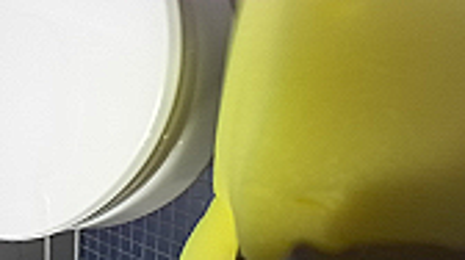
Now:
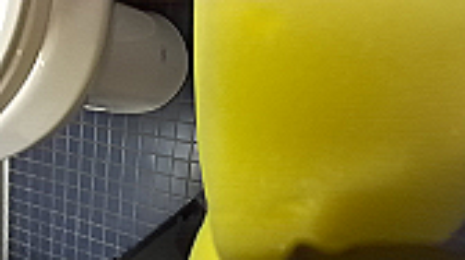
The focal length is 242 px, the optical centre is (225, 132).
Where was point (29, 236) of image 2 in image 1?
out of view
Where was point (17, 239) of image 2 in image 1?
out of view
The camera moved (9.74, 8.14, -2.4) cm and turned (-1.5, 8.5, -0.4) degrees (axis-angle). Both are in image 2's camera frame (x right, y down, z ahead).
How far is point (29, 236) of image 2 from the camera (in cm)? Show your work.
Match in image 1: out of view, so can't triangulate
Estimated depth ≈ 81.1 cm
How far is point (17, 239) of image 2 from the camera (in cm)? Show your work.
Match in image 1: out of view, so can't triangulate
Estimated depth ≈ 82.5 cm
